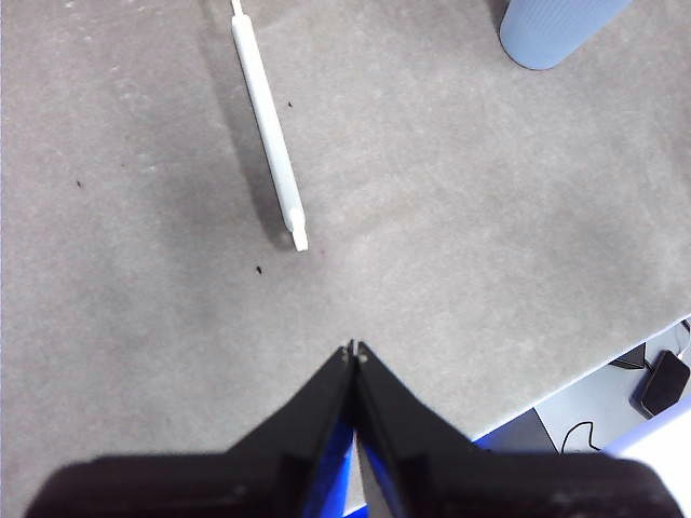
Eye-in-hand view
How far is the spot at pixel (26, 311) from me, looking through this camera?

284mm

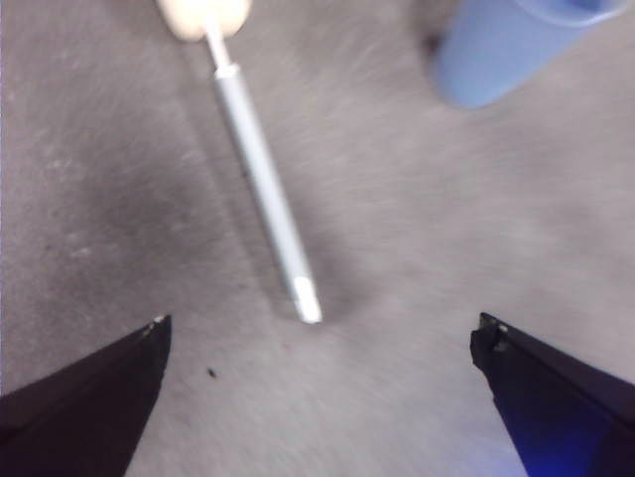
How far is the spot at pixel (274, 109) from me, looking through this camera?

301mm

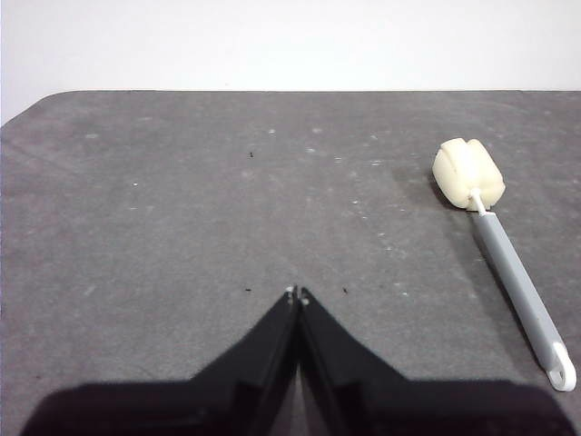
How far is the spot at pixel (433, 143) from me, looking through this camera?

548mm

